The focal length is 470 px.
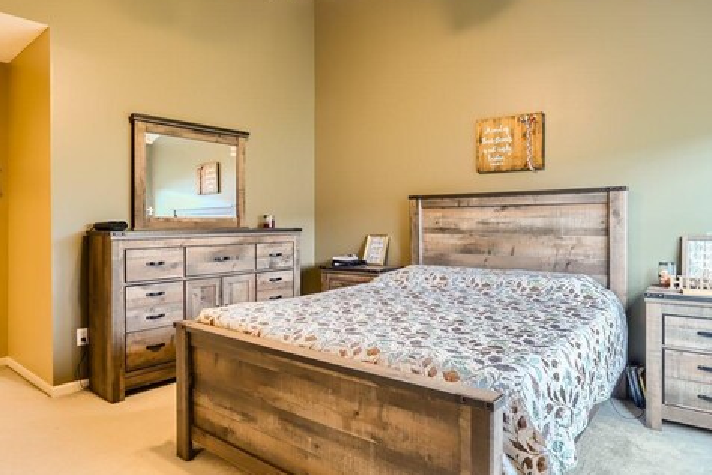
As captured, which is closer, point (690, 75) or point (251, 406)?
point (251, 406)

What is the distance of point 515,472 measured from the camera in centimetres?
140

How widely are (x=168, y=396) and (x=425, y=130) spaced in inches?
118

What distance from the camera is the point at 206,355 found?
226cm

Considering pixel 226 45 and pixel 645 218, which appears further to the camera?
pixel 226 45

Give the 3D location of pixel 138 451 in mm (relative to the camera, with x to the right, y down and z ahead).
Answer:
(-1128, 1111, 2473)

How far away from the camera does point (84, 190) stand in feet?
11.0

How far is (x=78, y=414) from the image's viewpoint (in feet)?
9.75

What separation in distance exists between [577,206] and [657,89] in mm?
926

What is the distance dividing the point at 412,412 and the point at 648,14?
322cm

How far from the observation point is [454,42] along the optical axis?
13.2ft

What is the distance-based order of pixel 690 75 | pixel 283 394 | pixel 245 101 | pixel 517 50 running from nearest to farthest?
pixel 283 394 < pixel 690 75 < pixel 517 50 < pixel 245 101

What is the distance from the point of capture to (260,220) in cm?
458

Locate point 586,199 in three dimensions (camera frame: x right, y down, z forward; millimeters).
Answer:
(1647, -274, 3340)

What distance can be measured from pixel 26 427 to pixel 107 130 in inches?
79.4

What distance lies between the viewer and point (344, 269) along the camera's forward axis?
13.9ft

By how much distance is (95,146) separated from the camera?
11.1 feet

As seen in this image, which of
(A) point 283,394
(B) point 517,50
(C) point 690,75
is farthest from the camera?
(B) point 517,50

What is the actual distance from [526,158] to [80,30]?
3.41 metres

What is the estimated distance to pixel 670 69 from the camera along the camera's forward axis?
311 centimetres

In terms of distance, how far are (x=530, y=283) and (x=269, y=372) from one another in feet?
6.41

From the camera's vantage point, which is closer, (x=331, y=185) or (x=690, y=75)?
(x=690, y=75)

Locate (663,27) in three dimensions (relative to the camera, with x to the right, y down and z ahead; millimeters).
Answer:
(2070, -1412, 3124)
